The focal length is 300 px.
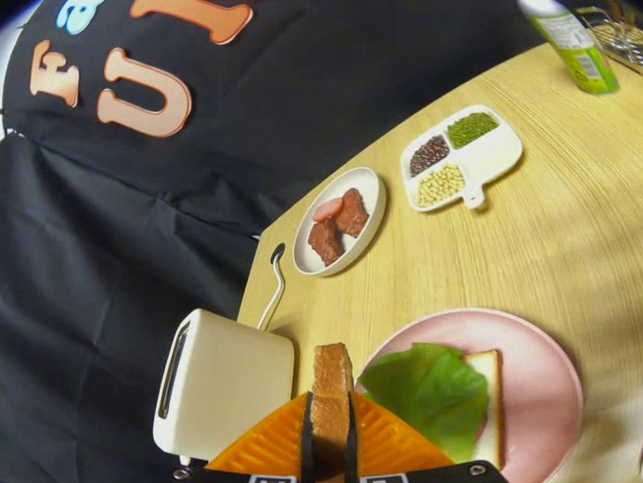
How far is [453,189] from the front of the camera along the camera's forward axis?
315 millimetres

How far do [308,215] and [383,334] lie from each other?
33.0 centimetres

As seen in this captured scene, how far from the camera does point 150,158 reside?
853mm

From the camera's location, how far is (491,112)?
1.034ft

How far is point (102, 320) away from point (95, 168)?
0.63 meters

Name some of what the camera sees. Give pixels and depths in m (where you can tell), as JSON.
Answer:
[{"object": "white oval dish", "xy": [370, 222], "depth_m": 0.392}, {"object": "metal rack", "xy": [626, 44]}, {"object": "green bottle", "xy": [577, 45]}, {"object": "white toaster", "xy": [220, 385], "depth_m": 0.305}, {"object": "green leaf", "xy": [429, 389], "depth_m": 0.194}, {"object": "pink plate", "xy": [545, 380], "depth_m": 0.142}]

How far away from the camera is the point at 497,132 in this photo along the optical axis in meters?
0.29

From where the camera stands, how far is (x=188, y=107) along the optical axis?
2.161ft

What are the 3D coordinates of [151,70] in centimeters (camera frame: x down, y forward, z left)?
(-49.2, 53.9, 41.1)

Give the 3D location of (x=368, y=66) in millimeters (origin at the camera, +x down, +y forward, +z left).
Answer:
(-402, 506, -88)

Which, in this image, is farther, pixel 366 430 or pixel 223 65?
pixel 223 65

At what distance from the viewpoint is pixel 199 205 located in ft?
3.34

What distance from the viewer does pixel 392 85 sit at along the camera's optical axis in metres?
0.54

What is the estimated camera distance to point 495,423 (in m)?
0.15

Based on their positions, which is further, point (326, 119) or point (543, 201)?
point (326, 119)

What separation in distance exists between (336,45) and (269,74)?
163mm

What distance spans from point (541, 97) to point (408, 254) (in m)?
0.30

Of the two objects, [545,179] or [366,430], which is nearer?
[366,430]
